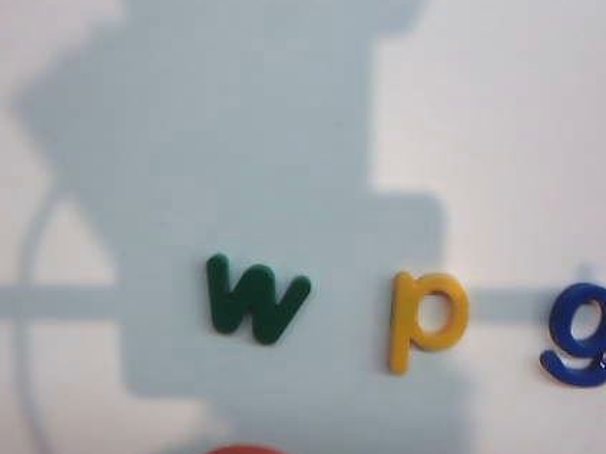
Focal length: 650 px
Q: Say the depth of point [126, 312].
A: Approx. 8.0 inches
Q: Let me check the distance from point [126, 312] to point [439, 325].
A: Approx. 3.9 inches
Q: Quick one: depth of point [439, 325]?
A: Approx. 8.0 inches
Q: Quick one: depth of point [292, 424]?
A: Approx. 8.2 inches
